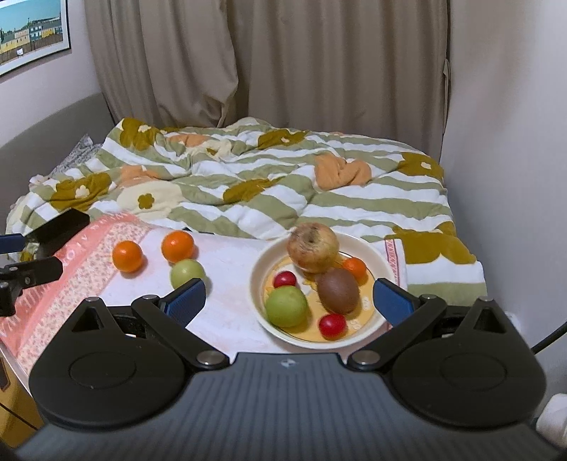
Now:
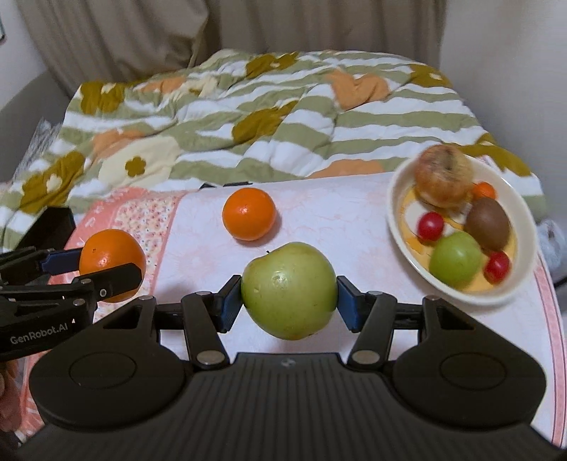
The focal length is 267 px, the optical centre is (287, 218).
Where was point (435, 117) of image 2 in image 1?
[404, 204]
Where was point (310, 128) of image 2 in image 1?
[280, 202]
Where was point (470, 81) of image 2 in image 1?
[462, 170]
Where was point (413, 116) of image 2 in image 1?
[382, 202]
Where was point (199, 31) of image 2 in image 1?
[229, 97]
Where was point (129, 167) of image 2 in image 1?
[141, 200]
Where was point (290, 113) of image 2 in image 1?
[271, 186]
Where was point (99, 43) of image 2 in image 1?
[147, 84]
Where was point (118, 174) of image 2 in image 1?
[131, 203]
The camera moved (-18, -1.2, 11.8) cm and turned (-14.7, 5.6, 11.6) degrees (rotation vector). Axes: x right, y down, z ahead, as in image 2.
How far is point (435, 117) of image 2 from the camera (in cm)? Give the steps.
Same point in image 1: (404, 204)
Lens distortion: too large to triangulate
Depth ≈ 65.8 cm
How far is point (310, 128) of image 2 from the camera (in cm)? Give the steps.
Same point in image 1: (280, 202)
Lens distortion: small
Corrected for the turn = (280, 202) rotated by (14.7, -5.6, -11.6) degrees = (242, 135)
Shift in x = 242 - 310 = -68 px
Pixels from centre = 242 - 287 = -45 px
Depth = (focal length * move right - pixels from centre * move ahead) / shift = (267 * (-18) - (-45) * 11.8) / (-68) = (-4806 - (-531)) / (-68) = -4275 / (-68) = 62.9 cm
